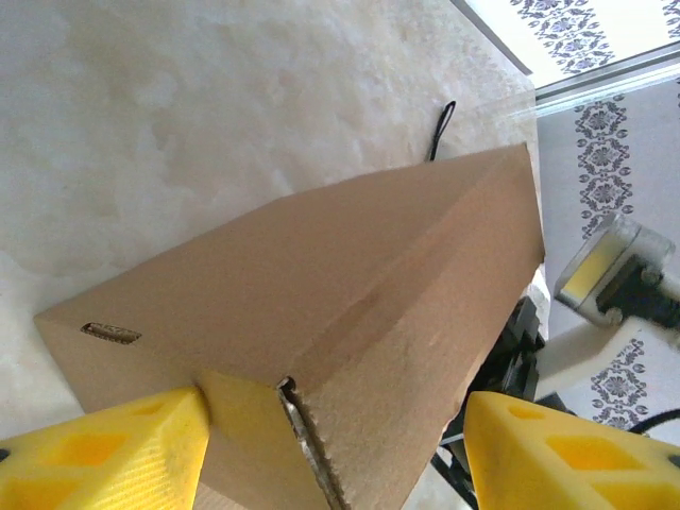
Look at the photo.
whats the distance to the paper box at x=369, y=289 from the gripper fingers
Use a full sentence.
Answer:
From the fingertips, the distance to the paper box at x=369, y=289 comes to 28mm.
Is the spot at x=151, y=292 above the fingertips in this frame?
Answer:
Yes.
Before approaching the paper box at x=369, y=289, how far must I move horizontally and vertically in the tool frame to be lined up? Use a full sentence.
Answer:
In gripper coordinates, pointing the fingers straight at the paper box at x=369, y=289 calls for a shift of 7mm right and 23mm up.
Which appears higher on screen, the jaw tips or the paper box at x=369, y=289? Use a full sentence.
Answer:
In the picture, the paper box at x=369, y=289 appears higher than the jaw tips.
